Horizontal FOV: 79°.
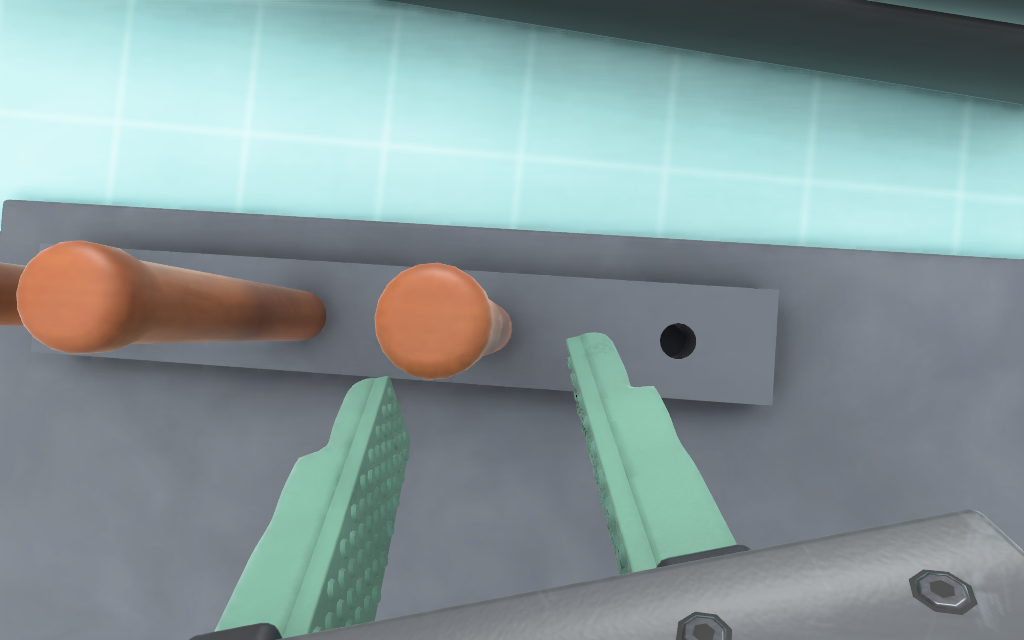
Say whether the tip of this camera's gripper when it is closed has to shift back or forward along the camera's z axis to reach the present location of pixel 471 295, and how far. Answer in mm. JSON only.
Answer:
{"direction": "back", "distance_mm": 55}

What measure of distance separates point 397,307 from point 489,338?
1.6 centimetres

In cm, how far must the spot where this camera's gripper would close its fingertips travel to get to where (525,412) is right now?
6.2

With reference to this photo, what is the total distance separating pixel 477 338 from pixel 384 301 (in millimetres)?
16

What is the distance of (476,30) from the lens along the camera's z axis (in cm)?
22.1

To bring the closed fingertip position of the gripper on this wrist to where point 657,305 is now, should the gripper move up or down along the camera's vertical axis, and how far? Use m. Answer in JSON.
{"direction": "up", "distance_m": 0.022}

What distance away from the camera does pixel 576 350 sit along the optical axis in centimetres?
13.9

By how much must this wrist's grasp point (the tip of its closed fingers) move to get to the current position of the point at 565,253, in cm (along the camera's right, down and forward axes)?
(2.5, -4.0, 6.0)

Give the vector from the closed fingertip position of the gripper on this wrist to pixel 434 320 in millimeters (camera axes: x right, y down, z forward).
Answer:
(-6, -17, -55)

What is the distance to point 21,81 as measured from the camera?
229mm

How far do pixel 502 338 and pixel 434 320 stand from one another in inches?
2.47

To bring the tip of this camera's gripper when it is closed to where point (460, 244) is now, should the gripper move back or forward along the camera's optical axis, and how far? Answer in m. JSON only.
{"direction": "forward", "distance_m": 0.062}

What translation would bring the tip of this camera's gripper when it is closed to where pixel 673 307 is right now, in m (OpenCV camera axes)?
(0.057, -0.021, 0.042)

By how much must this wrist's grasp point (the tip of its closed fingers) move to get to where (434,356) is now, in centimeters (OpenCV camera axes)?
(-0.6, -1.2, -5.6)

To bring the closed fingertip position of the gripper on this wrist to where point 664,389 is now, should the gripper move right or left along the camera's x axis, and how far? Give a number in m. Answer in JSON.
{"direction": "right", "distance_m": 0.054}

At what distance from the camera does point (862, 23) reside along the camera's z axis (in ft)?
0.585

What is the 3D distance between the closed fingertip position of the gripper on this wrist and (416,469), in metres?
0.074

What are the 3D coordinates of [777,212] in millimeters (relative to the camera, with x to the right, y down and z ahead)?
(92, -37, 214)

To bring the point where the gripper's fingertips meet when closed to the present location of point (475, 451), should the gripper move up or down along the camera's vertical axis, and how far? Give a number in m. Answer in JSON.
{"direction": "down", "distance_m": 0.027}

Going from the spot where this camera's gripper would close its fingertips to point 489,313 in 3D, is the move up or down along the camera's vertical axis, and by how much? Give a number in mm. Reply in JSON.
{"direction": "up", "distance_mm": 19}
